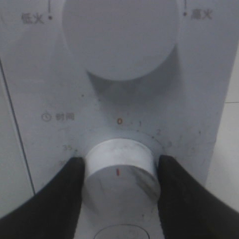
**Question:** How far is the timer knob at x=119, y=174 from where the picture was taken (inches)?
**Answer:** 4 inches

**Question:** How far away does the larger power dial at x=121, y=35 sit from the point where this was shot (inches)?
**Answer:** 3 inches

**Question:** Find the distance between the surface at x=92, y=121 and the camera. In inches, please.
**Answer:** 4 inches

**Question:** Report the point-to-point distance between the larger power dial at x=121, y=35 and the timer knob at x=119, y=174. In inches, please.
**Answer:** 2 inches

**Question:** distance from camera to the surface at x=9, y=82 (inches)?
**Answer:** 4 inches

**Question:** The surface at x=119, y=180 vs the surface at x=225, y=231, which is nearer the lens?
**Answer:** The surface at x=225, y=231

